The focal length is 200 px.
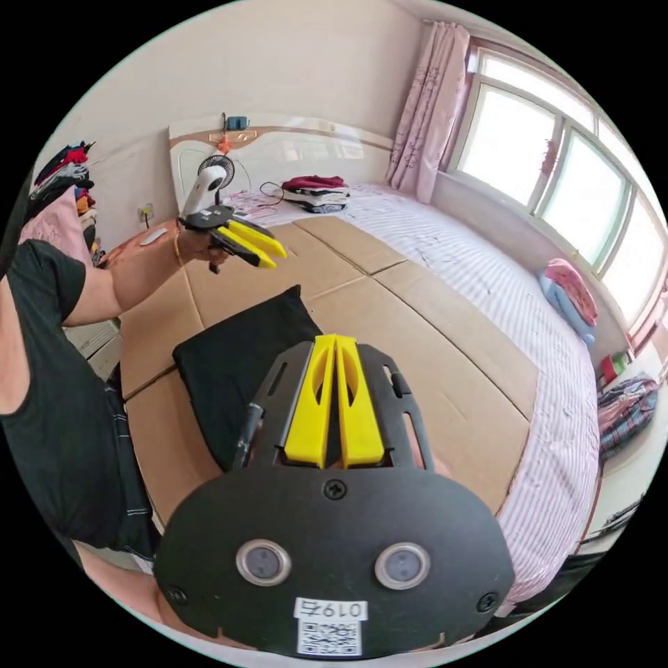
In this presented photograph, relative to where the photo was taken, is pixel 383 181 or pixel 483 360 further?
pixel 383 181

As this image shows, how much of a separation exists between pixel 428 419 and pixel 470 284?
1182 mm

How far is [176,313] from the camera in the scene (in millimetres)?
696

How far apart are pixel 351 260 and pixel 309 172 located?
6.975ft

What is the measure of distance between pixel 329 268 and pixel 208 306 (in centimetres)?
62.2

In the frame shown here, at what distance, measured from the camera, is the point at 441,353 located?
73.1cm

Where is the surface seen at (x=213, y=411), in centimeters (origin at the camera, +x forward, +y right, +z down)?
(45.0, -31.7, 18.8)

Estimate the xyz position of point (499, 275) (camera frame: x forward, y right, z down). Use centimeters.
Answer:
(147.1, 167.8, -65.7)

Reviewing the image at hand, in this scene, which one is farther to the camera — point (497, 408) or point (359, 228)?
point (359, 228)

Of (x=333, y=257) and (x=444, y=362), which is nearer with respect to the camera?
(x=444, y=362)

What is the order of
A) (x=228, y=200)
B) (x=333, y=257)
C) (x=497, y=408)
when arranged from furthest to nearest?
(x=228, y=200) → (x=333, y=257) → (x=497, y=408)

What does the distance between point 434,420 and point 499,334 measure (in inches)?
28.76

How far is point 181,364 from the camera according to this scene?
0.509 meters

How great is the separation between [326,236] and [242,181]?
1506mm

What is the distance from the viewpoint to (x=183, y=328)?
0.656m

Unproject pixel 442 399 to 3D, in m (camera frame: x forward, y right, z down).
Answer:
(0.609, 0.387, 0.202)

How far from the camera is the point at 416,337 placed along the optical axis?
0.766m

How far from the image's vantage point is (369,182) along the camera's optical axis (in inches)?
110.26

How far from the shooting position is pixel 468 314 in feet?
2.991

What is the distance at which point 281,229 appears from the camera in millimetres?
1247

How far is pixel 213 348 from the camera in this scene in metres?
0.555

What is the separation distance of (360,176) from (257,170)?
184.3 centimetres

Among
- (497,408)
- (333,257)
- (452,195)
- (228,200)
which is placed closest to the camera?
(497,408)
